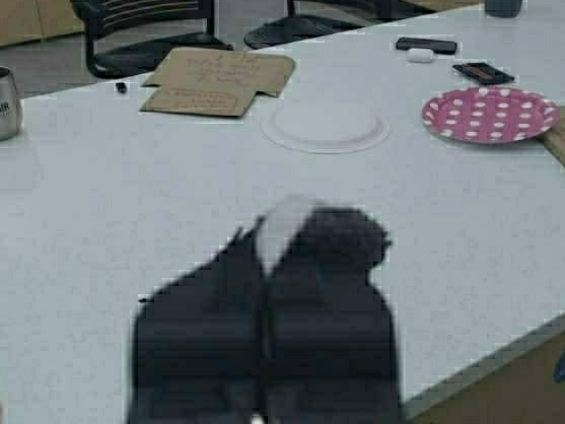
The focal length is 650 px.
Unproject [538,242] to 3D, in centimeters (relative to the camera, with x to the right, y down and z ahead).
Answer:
(31.5, 3.8, 80.1)

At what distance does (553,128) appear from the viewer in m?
1.042

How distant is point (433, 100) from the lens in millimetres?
1123

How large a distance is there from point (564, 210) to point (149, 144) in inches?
24.20

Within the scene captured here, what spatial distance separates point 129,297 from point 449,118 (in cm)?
62.7

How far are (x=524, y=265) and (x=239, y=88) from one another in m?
0.622

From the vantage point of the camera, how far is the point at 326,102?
1142 millimetres

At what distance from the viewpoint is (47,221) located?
85.2cm

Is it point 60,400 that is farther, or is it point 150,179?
point 150,179

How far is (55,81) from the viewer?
3.456 meters

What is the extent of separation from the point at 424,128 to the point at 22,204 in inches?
24.54

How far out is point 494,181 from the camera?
3.035 feet

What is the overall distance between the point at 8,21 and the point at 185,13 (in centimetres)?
201.2

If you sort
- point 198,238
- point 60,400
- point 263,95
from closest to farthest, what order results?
point 60,400, point 198,238, point 263,95

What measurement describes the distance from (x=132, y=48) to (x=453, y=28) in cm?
120.6

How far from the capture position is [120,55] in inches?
87.71

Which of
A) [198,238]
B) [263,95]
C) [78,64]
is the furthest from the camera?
[78,64]

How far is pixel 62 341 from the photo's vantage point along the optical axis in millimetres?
670

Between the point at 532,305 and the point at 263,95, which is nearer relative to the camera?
the point at 532,305

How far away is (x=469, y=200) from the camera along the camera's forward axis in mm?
883

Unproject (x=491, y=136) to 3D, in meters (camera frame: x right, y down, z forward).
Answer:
(0.328, -0.119, 1.021)

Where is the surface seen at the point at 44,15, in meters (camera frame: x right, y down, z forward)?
(-1.417, -1.169, 3.888)

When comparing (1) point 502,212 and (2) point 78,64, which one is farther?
(2) point 78,64
